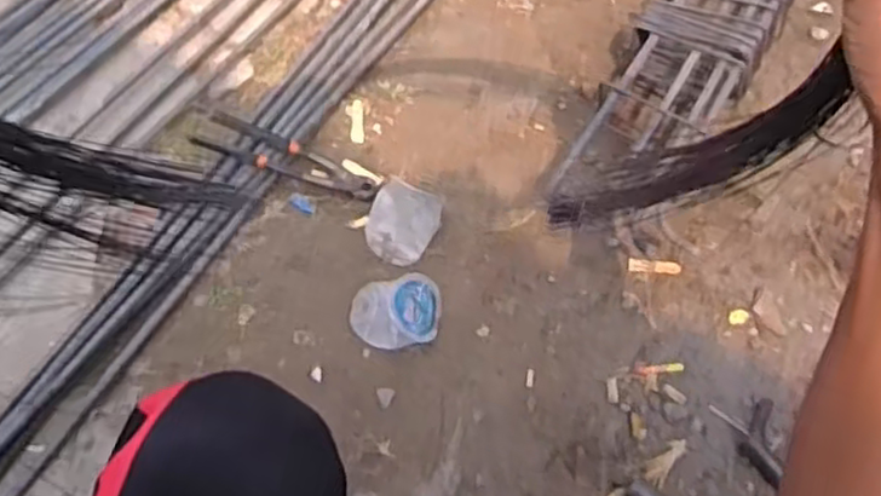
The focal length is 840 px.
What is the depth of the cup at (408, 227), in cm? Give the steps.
Edge pixels: (419, 188), (385, 261)
Actual size ≈ 9.4 cm
Size in pixels = sqrt((419 - 385)^2 + (261 - 188)^2) = 81 px
Distance from the camera = focal length * actual size / size in pixels = 840 * 9.4 / 81 = 97.5 cm
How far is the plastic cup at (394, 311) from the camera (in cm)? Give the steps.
Edge pixels: (349, 311), (440, 311)
Actual size ≈ 10.0 cm
Size in pixels = 440 - 349 = 91 px
Distance from the camera = focal length * actual size / size in pixels = 840 * 10.0 / 91 = 92.3 cm
